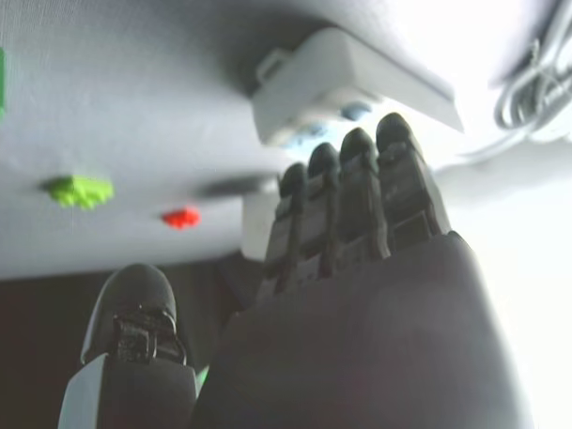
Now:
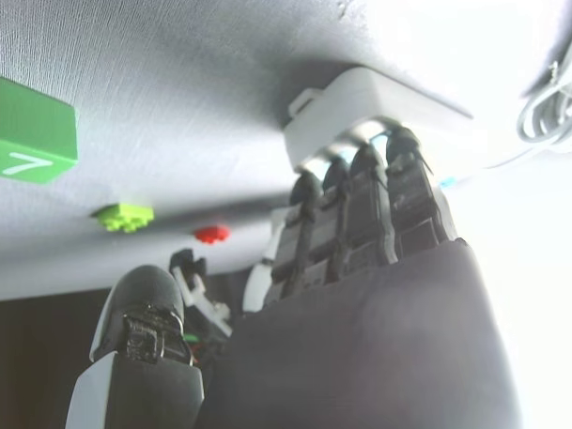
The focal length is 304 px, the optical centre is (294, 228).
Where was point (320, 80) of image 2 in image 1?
[289, 39]
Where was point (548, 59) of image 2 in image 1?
[529, 37]
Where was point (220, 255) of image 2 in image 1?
[189, 242]
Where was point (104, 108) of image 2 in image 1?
[41, 53]
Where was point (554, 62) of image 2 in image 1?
[535, 40]
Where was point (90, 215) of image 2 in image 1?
[39, 187]
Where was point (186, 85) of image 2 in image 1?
[135, 31]
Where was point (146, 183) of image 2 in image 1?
[100, 152]
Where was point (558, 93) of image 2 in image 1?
[538, 76]
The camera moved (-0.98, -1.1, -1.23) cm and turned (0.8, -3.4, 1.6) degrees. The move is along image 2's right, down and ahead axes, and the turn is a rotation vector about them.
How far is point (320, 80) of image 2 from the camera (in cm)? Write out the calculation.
Same point in image 1: (289, 39)
Lens distortion: small
Without the rotation = (289, 39) rotated by (-0.8, 3.4, -1.6) degrees = (302, 45)
Parallax in y = 45 − 80 = -35 px
Pixels from centre = 45 − 228 = -183 px
Depth = (focal length × move down − pixels from centre × move ahead) / parallax = (304 × (-1.1) − (-183) × (-1.23)) / (-35) = (-334.4 − 225.09) / (-35) = -559.49 / (-35) = 16.0 cm
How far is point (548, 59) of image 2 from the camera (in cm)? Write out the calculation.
Same point in image 1: (529, 37)
Lens distortion: too large to triangulate
Estimated depth ≈ 18.7 cm
